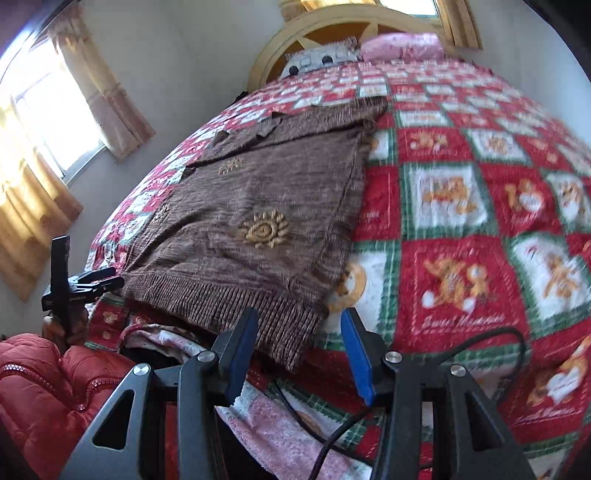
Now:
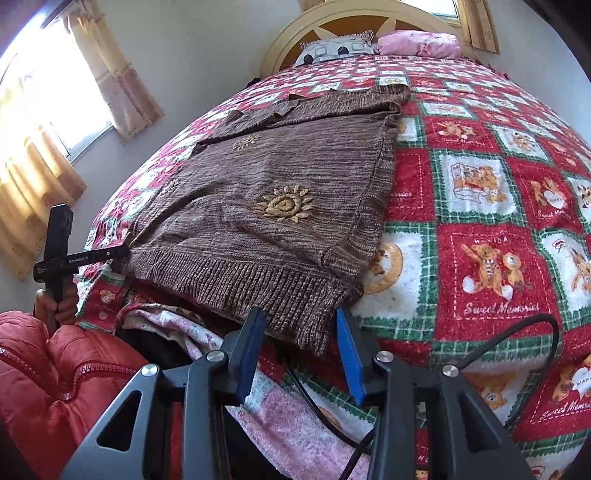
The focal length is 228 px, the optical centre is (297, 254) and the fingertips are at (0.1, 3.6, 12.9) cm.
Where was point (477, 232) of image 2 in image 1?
[442, 246]
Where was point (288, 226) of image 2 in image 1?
[263, 253]
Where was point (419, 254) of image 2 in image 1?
[382, 273]
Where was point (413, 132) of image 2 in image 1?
[385, 148]
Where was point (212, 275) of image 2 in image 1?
[200, 297]
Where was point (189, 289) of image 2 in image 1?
[181, 310]
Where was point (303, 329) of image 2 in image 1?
[277, 345]
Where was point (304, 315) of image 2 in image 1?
[277, 332]
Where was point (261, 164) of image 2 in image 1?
[243, 190]
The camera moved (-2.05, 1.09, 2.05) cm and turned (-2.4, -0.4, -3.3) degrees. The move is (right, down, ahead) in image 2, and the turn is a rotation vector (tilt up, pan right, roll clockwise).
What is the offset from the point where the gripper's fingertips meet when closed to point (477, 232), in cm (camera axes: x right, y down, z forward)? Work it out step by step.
Same point in image 1: (442, 246)
Lens distortion: too large to triangulate
Depth ≈ 13.1 cm
Right of the camera ≈ 13.4 cm
Down from the camera ≈ -1.6 cm
Offset = (right, down, depth) - fingertips = (13.4, -1.6, 13.1) - (0.1, 3.6, 12.9) = (13.3, -5.2, 0.2) cm
Is that point where the fingertips would close? no
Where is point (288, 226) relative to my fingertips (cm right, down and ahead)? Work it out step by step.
Same point in image 1: (263, 253)
Lens distortion: small
Without the rotation = (263, 253) rotated by (2.4, 0.4, 3.3) degrees = (265, 242)
Parallax in x = 265 - 288 = -23 px
Pixels from centre = 265 - 297 = -32 px
Depth = (focal length * move right - pixels from centre * move ahead) / parallax = (228 * (-2.05) - (-32) * 2.05) / (-23) = (-467.4 - (-65.6)) / (-23) = -401.8 / (-23) = 17.5 cm
Right of the camera = (x - centre x) * depth / focal length = (288 - 297) * 17.5 / 228 = -0.7 cm
Down from the camera = (y - centre y) * depth / focal length = (226 - 254) * 17.5 / 228 = -2.1 cm
Offset = (right, down, depth) - fingertips = (-0.7, -2.1, 17.5) - (0.1, 3.6, 12.9) = (-0.8, -5.7, 4.6) cm
Is that point where the fingertips would close? no
